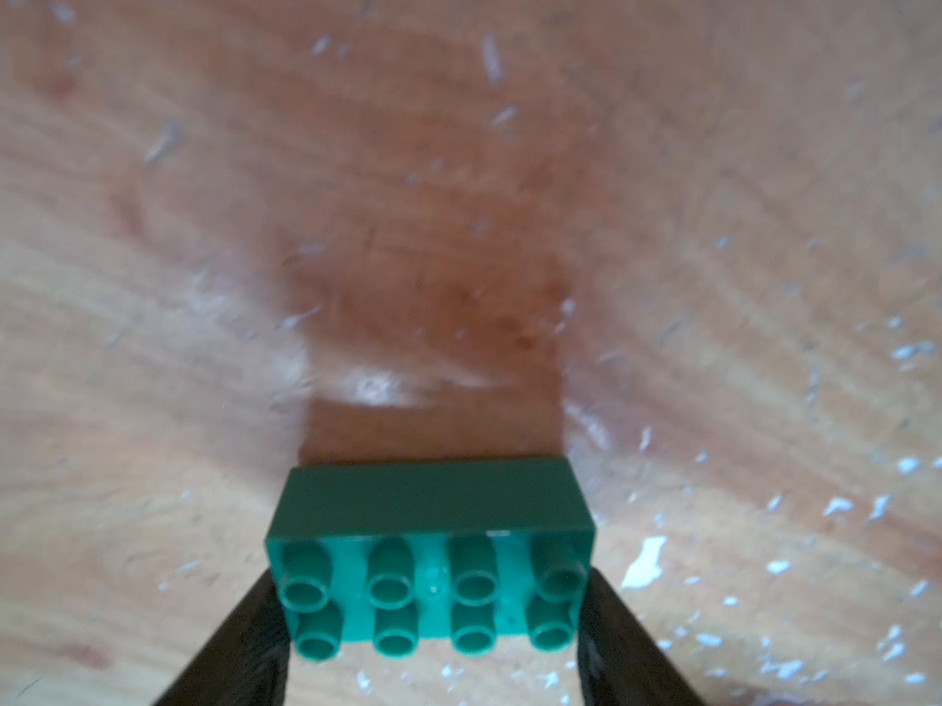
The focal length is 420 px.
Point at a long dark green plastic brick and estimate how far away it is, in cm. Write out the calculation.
Position in the image: (410, 553)
Edge pixels: (271, 565), (590, 553)
Size in pixels = sqrt((590 - 271)^2 + (565 - 553)^2) = 319 px
Physical size: about 6.1 cm
Depth = focal length * physical size / size in pixels = 420 * 6.1 / 319 = 8.0 cm
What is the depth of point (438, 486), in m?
0.088
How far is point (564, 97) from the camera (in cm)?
6.6
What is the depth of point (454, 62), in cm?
6.4
